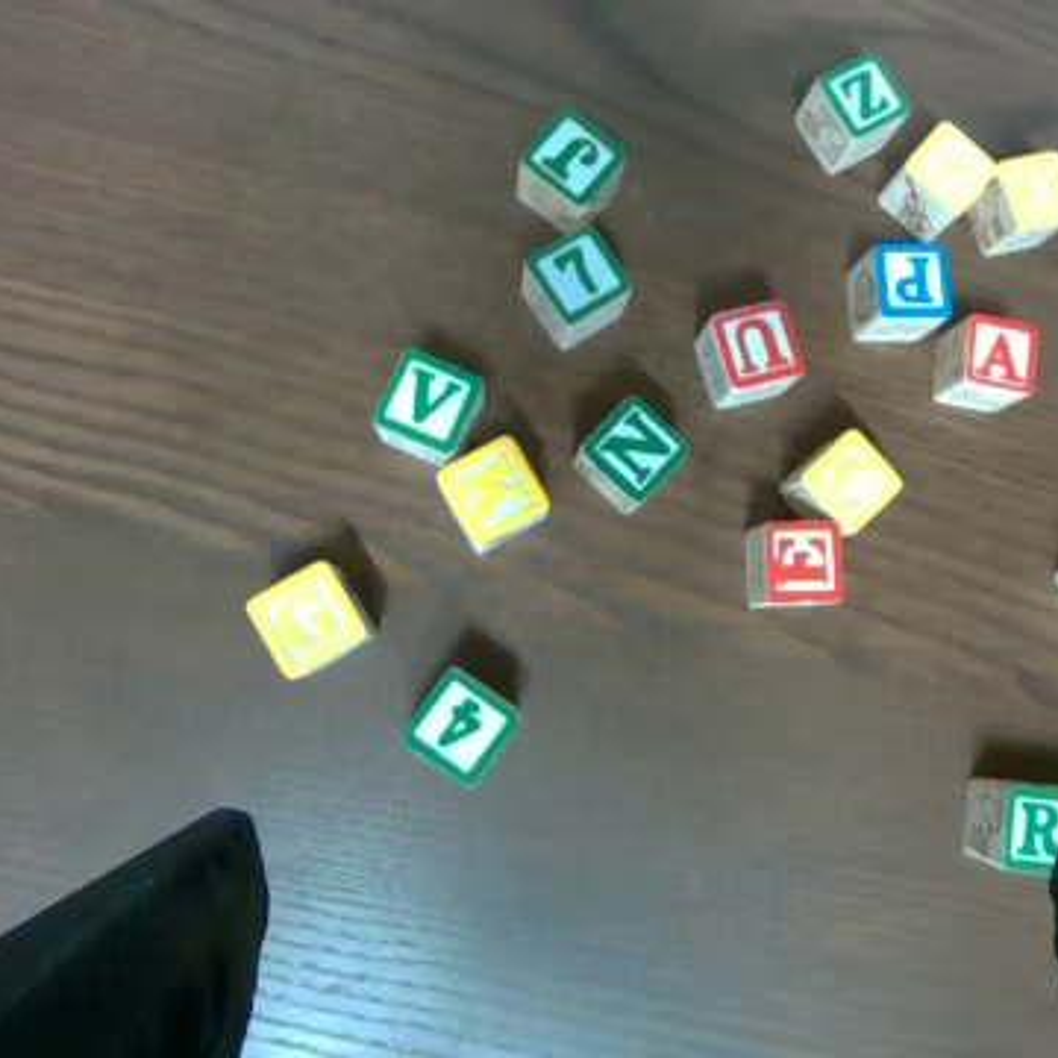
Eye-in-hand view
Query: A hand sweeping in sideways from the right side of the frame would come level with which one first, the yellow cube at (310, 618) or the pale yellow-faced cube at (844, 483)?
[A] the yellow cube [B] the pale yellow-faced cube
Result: [B]
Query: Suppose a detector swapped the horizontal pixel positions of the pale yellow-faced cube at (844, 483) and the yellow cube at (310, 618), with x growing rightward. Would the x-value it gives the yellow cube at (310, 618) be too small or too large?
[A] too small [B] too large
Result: [B]
